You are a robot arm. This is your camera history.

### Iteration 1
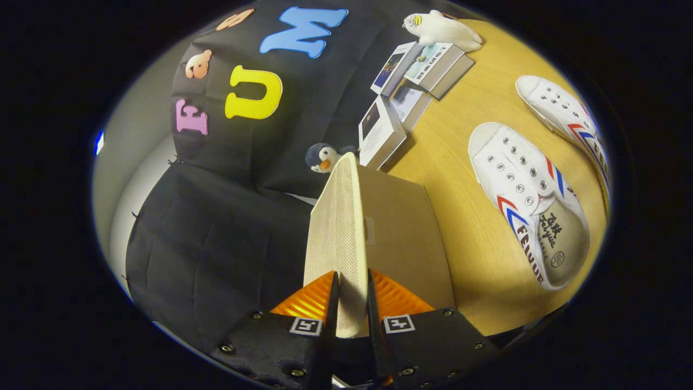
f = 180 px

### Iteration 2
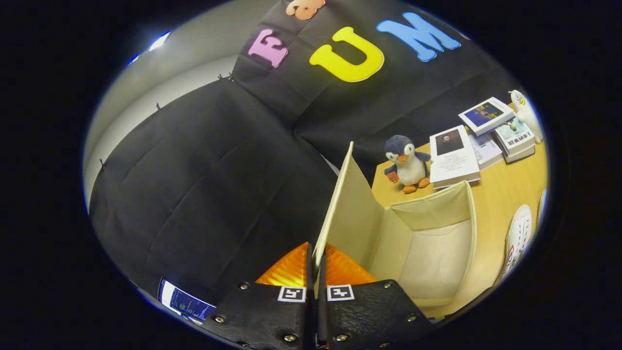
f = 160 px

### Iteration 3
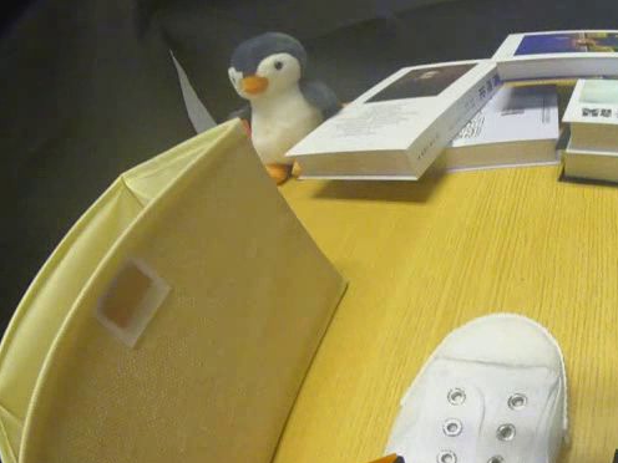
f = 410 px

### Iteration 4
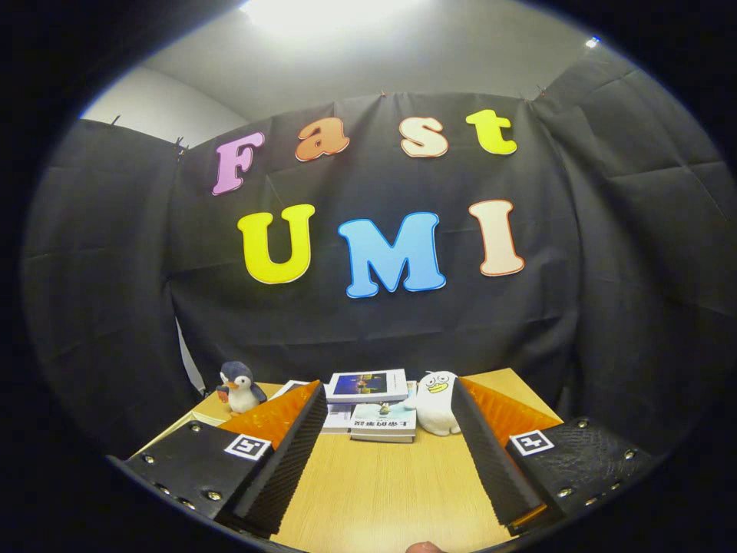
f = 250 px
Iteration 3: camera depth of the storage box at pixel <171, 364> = 21.1 centimetres
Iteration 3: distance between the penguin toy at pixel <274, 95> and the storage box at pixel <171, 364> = 40.8 centimetres
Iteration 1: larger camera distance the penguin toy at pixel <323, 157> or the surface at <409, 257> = The penguin toy at pixel <323, 157>
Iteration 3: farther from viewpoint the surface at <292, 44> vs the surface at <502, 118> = The surface at <292, 44>
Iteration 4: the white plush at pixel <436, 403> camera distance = 51.4 centimetres
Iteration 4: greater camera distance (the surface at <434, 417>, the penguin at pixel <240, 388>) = The penguin at pixel <240, 388>
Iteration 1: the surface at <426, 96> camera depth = 33.0 centimetres
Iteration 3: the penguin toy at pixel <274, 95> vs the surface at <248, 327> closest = The surface at <248, 327>
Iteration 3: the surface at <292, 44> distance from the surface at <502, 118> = 29.5 centimetres
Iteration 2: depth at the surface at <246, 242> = 64.1 centimetres
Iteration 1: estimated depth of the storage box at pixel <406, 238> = 21.0 centimetres
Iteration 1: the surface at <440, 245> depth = 24.3 centimetres
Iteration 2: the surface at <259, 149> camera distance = 81.8 centimetres
